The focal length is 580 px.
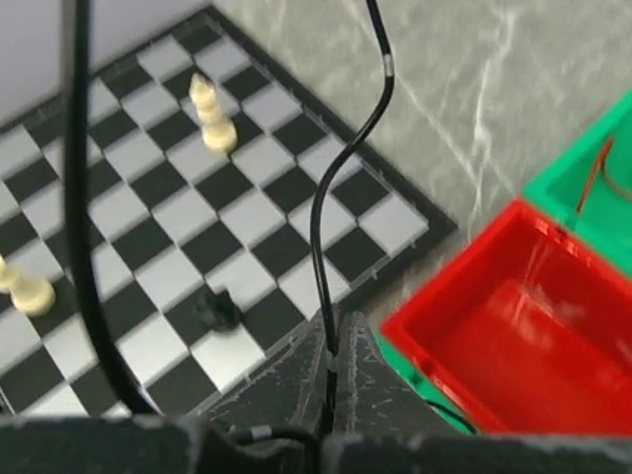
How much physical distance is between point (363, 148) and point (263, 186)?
0.265ft

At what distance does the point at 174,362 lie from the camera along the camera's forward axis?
37.5 cm

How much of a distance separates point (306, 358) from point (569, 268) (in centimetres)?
27.1

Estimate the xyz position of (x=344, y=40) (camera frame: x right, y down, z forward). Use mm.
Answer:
(27, -176, 524)

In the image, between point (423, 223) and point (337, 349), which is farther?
point (423, 223)

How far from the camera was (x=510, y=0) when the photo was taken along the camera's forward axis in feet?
1.727

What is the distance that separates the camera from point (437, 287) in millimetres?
316

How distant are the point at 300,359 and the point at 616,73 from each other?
47.7 cm

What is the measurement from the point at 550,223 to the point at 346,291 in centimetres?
13.7

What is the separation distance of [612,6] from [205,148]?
386 mm

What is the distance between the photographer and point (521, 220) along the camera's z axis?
335 mm

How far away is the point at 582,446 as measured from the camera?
0.032 m

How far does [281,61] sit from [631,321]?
35.7 cm

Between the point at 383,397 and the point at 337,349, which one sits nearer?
the point at 383,397

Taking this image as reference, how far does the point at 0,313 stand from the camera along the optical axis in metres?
0.408

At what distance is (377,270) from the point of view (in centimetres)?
39.0

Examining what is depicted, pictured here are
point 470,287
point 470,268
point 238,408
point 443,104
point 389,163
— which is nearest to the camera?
point 238,408

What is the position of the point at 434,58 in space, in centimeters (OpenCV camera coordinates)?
(10.4, -15.6, 50.2)

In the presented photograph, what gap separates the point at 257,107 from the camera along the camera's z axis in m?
0.471

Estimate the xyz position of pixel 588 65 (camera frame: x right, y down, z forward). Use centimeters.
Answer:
(23.4, -14.7, 48.0)

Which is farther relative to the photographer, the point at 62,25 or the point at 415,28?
the point at 415,28

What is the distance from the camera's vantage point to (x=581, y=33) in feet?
1.635

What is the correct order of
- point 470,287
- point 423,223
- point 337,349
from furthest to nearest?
1. point 423,223
2. point 470,287
3. point 337,349
